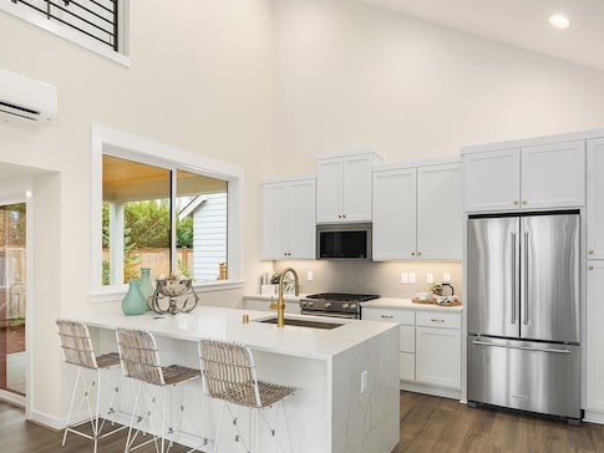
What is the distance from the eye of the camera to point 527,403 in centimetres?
365

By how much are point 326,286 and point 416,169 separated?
1994 mm

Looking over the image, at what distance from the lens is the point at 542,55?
439 cm

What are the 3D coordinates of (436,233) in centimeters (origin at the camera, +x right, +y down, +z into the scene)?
(144, 7, 448)

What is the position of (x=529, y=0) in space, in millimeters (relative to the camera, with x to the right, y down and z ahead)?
(1884, -1867, 3389)

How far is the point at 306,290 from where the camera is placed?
583 cm

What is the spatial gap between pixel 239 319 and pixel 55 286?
1.58 meters

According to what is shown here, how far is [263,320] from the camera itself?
339cm

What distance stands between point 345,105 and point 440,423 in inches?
156

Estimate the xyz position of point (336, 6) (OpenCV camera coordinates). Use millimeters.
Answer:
(480, -2982, 5710)

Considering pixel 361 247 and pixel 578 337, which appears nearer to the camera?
pixel 578 337

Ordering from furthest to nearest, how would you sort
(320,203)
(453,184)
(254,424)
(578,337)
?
(320,203)
(453,184)
(578,337)
(254,424)

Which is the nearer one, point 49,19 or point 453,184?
point 49,19

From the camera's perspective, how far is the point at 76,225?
3757 millimetres

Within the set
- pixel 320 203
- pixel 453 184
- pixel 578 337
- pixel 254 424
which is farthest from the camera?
pixel 320 203

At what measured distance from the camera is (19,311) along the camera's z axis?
4400 millimetres

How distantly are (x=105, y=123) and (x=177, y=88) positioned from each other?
102 centimetres

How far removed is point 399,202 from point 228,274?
240 centimetres

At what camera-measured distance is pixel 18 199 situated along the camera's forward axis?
4.22 meters

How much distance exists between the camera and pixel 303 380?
2700 millimetres

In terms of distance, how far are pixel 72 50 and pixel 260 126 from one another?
2.68m

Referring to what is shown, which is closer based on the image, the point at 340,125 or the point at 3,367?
the point at 3,367

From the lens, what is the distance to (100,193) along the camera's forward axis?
3928mm
